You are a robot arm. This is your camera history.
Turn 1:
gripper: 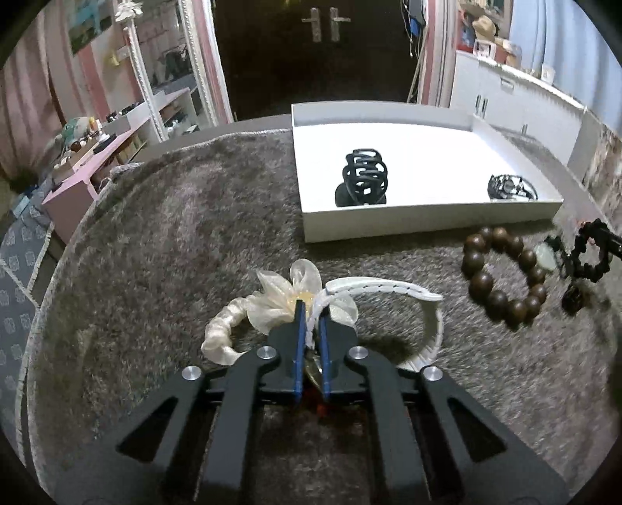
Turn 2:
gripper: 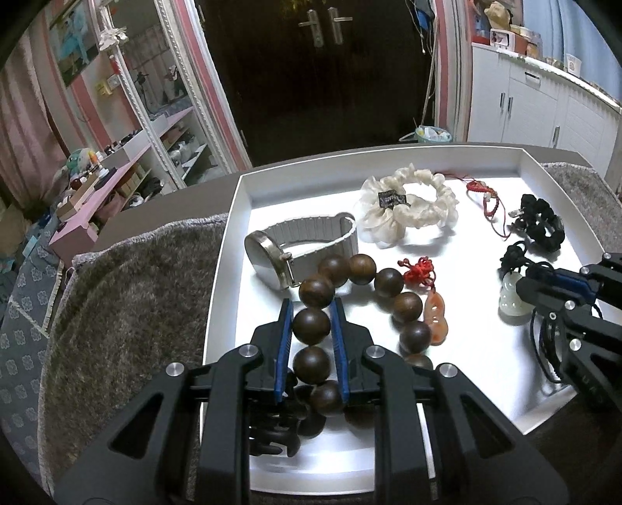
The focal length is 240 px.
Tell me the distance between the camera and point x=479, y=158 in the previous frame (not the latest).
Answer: 273 mm
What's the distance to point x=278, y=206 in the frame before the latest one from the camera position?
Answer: 218 mm
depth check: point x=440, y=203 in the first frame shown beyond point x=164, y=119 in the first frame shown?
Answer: no
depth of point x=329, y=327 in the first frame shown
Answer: 97 mm
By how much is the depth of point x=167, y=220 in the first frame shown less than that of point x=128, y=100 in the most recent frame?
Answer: 676 mm
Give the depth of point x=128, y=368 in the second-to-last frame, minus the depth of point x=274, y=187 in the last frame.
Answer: -106 mm
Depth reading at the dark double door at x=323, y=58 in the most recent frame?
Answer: 1156 mm
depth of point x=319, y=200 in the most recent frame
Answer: 225 mm
